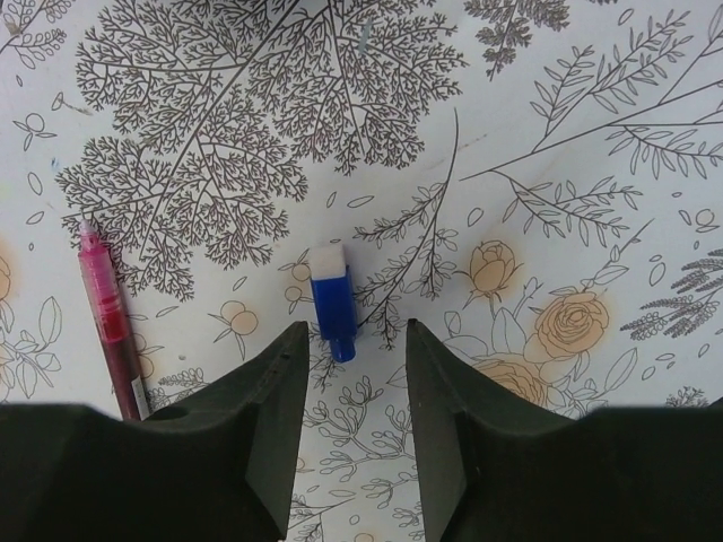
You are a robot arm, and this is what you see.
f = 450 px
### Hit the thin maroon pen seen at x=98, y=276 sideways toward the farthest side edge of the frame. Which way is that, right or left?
right

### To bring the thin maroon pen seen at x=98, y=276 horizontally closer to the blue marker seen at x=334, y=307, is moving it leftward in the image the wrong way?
yes

